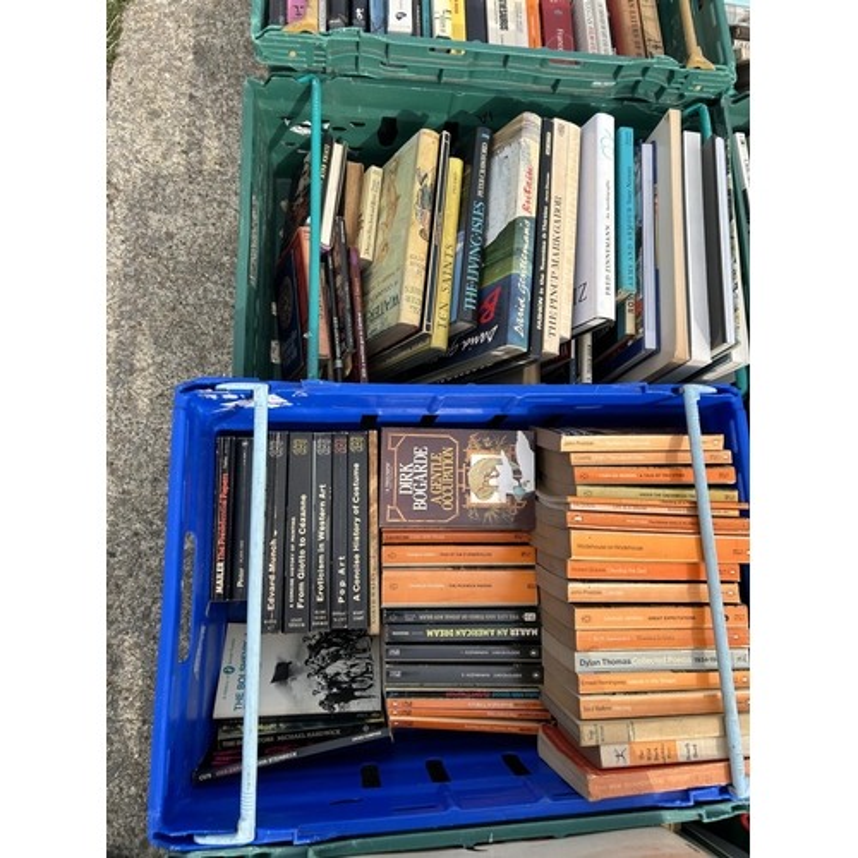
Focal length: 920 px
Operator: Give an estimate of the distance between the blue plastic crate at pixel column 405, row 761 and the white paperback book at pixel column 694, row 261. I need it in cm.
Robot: 61.1 cm
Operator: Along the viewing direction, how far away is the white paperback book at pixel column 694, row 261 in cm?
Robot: 97.9 cm
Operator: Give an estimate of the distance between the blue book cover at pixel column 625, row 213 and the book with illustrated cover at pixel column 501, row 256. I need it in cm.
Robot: 14.8 cm
